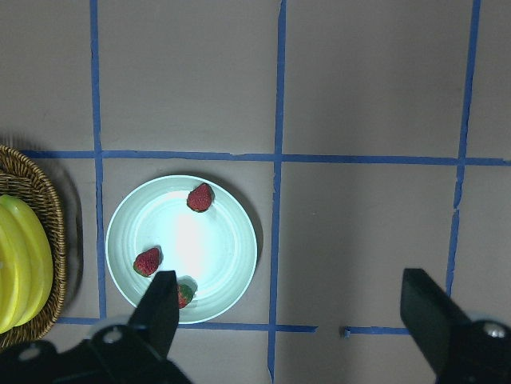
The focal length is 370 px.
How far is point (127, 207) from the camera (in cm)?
48.6
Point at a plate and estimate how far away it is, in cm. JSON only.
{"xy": [210, 246], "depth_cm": 50.0}
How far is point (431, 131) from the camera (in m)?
0.480
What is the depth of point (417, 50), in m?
0.467
